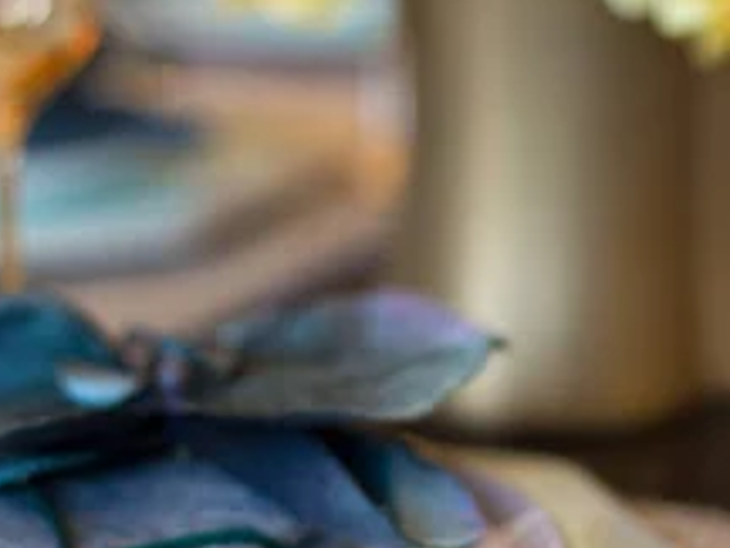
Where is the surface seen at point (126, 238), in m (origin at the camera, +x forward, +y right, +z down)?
(1.03, -0.11, -0.02)

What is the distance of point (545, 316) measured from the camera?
890mm

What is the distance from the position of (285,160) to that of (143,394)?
509 millimetres

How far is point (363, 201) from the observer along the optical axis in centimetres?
117

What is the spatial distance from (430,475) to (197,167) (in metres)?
0.52

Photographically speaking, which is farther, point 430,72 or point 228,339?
point 430,72

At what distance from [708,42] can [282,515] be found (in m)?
0.29

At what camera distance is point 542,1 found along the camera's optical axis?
0.87 metres

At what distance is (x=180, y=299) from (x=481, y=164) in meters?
0.18

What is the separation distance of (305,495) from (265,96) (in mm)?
785

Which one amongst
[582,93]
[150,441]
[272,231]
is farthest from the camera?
[272,231]

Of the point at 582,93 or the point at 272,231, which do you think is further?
the point at 272,231

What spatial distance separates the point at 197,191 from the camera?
3.60 feet

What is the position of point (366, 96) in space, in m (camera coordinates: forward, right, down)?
(1.40, 0.00, -0.10)

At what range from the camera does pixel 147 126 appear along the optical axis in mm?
1098

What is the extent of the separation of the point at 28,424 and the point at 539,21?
315mm

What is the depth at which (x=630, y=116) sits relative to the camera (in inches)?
34.9

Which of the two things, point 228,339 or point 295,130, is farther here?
point 295,130

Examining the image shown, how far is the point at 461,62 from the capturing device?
0.89m

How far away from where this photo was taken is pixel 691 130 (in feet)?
2.97

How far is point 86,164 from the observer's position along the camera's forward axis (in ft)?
3.55

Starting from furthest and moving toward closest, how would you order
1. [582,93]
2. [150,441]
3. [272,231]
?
[272,231], [582,93], [150,441]

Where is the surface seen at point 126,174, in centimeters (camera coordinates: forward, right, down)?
(109, -11, -5)
